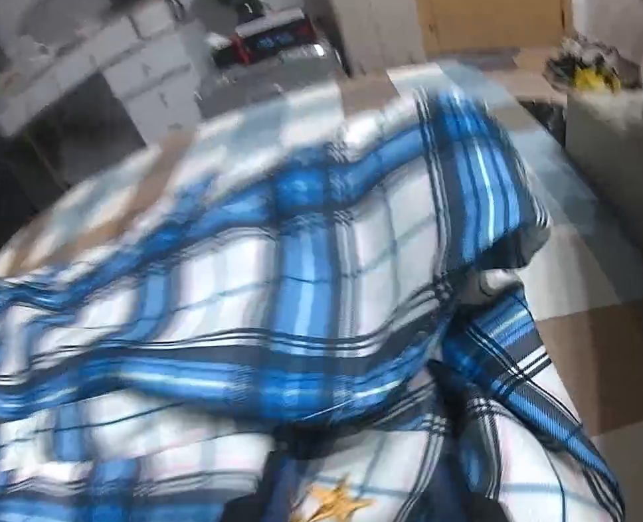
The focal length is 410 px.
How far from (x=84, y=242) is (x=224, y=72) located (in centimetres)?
106.3

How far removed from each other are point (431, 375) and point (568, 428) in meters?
0.053

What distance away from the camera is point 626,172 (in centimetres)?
18.1

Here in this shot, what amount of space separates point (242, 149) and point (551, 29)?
187.3 cm

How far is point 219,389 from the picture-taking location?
13.7 cm

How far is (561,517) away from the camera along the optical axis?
89mm

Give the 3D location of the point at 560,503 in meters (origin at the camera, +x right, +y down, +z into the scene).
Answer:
(0.072, 0.070, 0.092)

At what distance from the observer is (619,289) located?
17.8 cm

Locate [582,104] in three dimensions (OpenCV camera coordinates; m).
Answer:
(0.162, -0.114, 0.218)

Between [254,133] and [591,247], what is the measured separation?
0.355 meters

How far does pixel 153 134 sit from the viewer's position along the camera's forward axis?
1561mm

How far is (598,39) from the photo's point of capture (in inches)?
51.75

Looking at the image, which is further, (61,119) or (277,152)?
(61,119)

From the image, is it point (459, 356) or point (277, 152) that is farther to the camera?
point (277, 152)

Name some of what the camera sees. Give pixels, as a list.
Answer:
- shirt [222,362]
- gold star emblem [331,502]

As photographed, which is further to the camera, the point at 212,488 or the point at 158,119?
the point at 158,119

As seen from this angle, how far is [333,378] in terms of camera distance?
0.427 ft

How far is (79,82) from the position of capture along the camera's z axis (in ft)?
4.447
